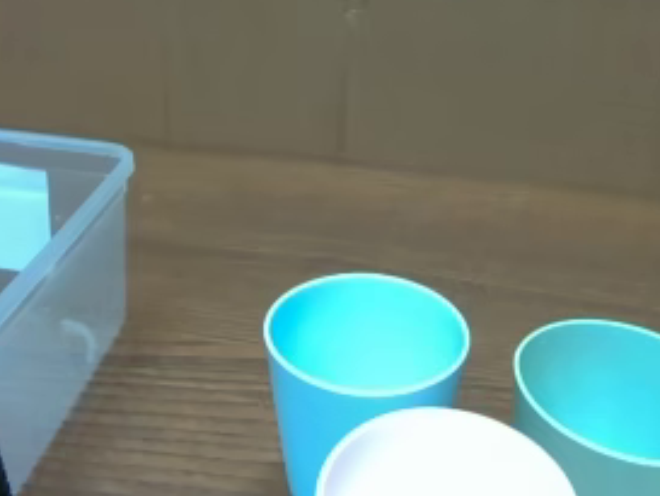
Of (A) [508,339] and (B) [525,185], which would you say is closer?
(A) [508,339]

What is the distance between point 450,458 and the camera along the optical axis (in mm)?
248

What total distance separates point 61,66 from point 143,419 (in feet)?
1.254

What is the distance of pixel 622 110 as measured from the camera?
22.85 inches

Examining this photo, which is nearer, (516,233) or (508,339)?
(508,339)

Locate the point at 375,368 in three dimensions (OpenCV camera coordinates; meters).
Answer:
(0.020, 0.052, 0.342)

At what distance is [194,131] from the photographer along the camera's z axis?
2.145 ft

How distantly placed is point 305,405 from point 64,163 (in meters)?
0.201

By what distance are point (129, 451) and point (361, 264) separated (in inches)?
7.79

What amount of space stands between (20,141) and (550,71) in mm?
375

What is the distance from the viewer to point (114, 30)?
62.5cm

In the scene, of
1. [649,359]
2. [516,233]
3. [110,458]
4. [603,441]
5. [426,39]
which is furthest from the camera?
[426,39]

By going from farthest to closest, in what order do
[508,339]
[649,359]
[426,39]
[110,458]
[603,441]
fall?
[426,39], [508,339], [110,458], [603,441], [649,359]

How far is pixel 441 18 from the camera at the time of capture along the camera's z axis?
0.574m

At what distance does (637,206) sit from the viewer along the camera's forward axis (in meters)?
0.587

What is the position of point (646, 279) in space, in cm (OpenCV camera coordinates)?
(20.3, 2.0, 49.5)

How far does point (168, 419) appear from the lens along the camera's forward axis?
375mm

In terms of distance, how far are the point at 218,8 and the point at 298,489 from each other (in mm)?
404

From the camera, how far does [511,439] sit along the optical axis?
0.249 m

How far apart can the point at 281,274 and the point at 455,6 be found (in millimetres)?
243

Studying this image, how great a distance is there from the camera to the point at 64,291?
32.8 cm

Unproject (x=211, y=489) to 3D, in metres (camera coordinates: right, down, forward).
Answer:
(-0.049, 0.101, 0.339)

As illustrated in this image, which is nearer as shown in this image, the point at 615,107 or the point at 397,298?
the point at 397,298
